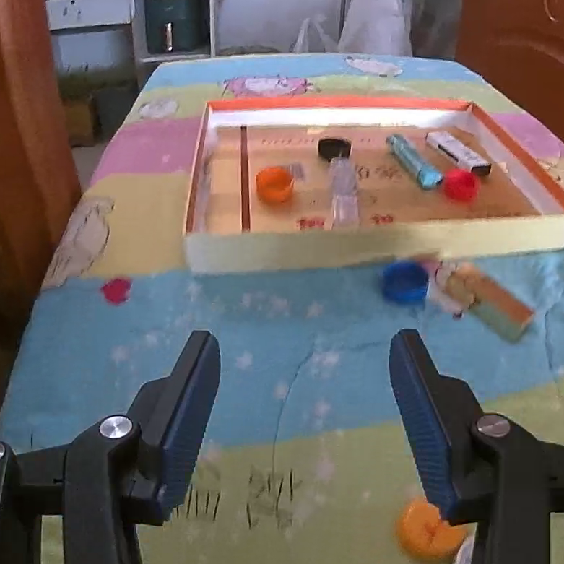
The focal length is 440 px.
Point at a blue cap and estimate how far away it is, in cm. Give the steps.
Pixel: (402, 280)
Edges: (381, 282), (428, 282)
Span in the image = 428 − 381 = 47 px
Real span ≈ 3.1 cm
Depth = focal length × real span / span in the image = 440 × 3.1 / 47 = 29.0 cm
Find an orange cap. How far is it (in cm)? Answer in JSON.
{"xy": [426, 537], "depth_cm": 14.5}
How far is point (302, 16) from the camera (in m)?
2.053
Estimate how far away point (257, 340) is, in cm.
24.2
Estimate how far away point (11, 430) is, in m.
0.174
